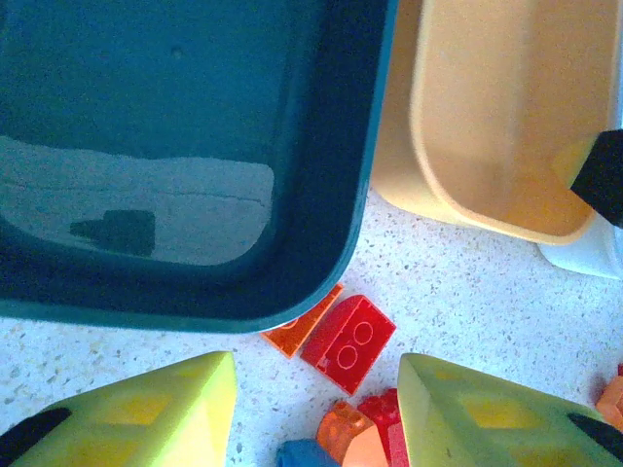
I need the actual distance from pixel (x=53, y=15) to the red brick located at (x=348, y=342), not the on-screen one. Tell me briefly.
That's roughly 0.212 m.

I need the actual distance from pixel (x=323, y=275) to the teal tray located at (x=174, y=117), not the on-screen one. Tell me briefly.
That's roughly 0.107 m.

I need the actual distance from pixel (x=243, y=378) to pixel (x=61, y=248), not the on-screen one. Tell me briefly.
That's roughly 0.110 m.

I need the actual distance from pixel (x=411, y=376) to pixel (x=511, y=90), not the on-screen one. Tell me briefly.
That's roughly 0.284 m.

